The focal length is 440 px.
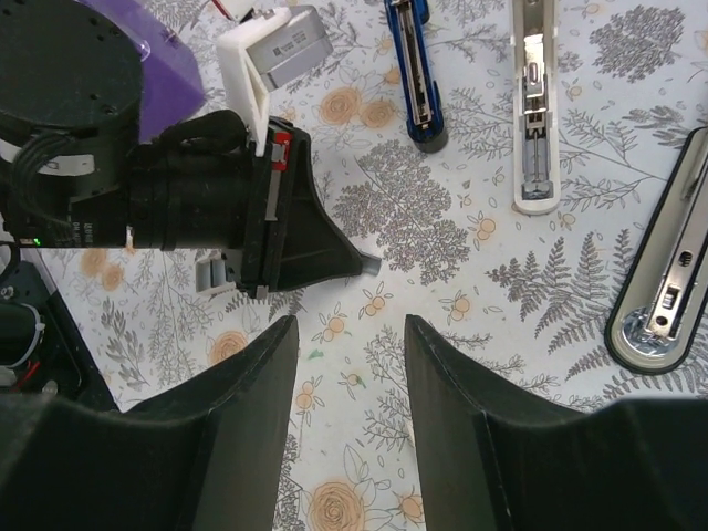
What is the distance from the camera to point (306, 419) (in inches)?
12.50

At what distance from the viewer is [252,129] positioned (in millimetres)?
218

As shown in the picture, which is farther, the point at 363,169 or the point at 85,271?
the point at 85,271

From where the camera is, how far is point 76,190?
17.6 cm

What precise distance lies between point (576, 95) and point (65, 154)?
0.318 m

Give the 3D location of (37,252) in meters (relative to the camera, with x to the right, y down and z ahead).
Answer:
(-0.369, -0.020, 0.500)

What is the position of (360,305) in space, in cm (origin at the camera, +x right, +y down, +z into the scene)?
(0.4, 2.7, 32.7)

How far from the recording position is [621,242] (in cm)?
27.2

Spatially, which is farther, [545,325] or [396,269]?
[396,269]

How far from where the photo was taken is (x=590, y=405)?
9.99 inches

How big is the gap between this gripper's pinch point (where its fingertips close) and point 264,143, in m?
0.116

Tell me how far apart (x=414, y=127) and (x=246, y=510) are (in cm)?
29.3

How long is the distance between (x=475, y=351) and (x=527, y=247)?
79 millimetres

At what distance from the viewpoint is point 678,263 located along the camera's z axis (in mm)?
236

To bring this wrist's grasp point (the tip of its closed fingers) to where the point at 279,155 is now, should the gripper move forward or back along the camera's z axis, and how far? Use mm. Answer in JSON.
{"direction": "forward", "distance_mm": 75}

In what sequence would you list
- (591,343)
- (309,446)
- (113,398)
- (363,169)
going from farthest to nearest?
(113,398) > (363,169) > (309,446) > (591,343)

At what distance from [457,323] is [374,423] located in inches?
3.50

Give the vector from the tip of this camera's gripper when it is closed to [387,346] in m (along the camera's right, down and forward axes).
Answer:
(0.025, 0.035, 0.161)

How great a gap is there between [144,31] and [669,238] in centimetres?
47.4

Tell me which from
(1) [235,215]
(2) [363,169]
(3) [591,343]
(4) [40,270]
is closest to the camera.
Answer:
(1) [235,215]

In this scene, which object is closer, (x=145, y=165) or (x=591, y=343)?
(x=145, y=165)

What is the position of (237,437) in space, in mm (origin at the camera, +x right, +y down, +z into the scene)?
(-20, 29, 75)

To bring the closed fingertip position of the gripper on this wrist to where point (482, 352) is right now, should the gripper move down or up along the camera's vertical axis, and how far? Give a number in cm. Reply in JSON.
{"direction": "down", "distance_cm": 3.5}

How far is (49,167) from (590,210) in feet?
0.970

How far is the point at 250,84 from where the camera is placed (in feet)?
0.668

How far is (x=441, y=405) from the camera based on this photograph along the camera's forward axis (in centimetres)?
8.7

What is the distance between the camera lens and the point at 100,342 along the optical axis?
42.0cm
